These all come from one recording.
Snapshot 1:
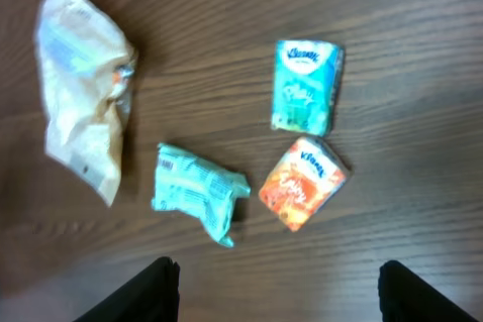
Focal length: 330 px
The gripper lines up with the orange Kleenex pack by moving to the right.
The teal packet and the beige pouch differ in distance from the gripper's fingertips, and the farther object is the beige pouch.
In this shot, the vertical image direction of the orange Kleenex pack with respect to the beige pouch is down.
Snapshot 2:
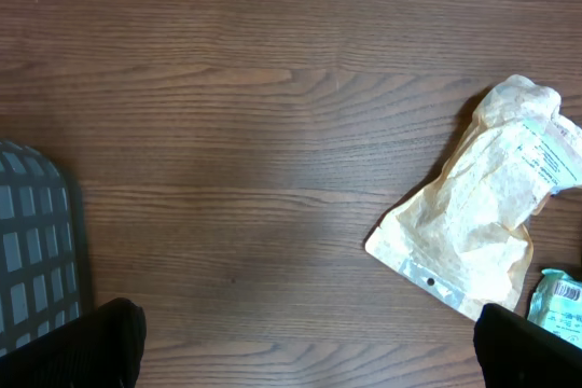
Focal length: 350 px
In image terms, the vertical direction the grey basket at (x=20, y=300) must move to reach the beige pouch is up.
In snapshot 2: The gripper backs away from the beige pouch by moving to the left.
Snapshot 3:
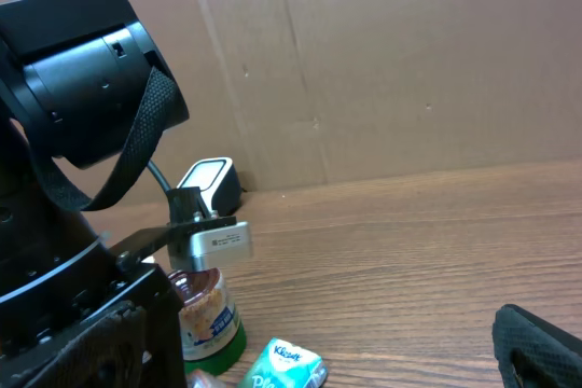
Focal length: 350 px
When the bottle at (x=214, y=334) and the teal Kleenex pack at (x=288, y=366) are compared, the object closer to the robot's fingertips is the teal Kleenex pack.
